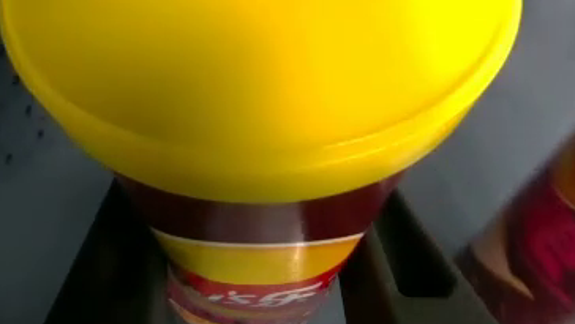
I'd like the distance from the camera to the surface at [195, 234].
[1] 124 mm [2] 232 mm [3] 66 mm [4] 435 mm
[3]
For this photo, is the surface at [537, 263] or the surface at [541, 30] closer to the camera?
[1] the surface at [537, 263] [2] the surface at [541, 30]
[1]
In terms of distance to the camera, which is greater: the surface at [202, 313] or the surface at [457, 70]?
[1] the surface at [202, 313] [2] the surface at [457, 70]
[1]
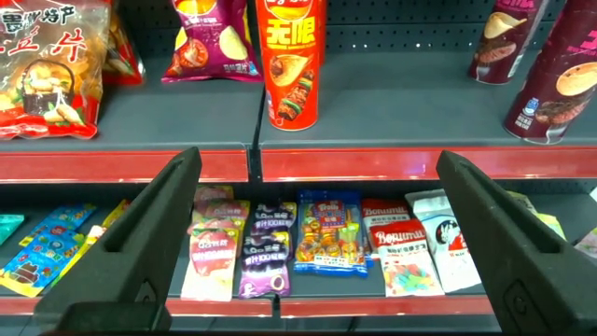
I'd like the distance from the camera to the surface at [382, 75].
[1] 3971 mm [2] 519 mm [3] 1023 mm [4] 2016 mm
[2]
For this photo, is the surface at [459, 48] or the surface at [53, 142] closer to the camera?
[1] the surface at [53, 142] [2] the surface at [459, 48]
[1]
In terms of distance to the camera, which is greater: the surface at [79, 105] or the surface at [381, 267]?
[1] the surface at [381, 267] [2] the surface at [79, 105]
[1]
